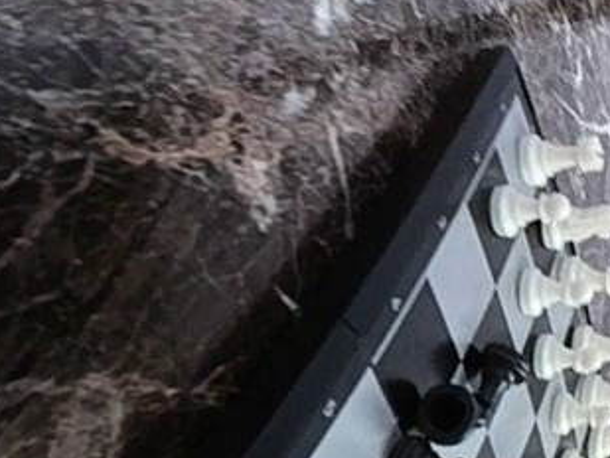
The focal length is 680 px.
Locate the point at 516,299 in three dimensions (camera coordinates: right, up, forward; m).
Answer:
(0.071, -0.023, 0.221)

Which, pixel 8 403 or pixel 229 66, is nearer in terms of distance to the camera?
pixel 8 403

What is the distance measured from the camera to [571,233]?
23.7 centimetres

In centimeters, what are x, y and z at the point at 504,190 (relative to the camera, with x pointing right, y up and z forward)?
(6.2, 1.2, 20.5)

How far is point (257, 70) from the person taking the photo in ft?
0.50

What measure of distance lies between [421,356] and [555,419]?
11.2 centimetres

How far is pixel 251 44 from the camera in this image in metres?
0.15

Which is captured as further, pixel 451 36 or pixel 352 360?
pixel 451 36

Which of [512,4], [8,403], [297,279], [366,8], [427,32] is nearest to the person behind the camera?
[8,403]

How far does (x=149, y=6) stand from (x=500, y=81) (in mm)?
138

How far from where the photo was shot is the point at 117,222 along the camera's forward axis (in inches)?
4.77

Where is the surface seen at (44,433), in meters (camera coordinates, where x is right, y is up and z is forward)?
(-0.044, -0.035, 0.107)

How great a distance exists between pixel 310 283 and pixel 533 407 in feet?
0.39

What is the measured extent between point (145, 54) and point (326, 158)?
5.9 centimetres

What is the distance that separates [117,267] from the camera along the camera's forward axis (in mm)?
121

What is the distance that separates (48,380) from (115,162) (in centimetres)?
4.2

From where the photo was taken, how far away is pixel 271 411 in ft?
0.43

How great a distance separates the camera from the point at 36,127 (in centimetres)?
10.9

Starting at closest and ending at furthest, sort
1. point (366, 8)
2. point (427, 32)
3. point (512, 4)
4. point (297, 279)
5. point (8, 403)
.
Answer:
point (8, 403) → point (297, 279) → point (366, 8) → point (427, 32) → point (512, 4)

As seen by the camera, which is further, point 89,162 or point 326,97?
point 326,97

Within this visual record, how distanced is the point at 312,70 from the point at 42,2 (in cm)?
7.6

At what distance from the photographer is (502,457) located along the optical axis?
211mm

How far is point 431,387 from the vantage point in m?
0.17
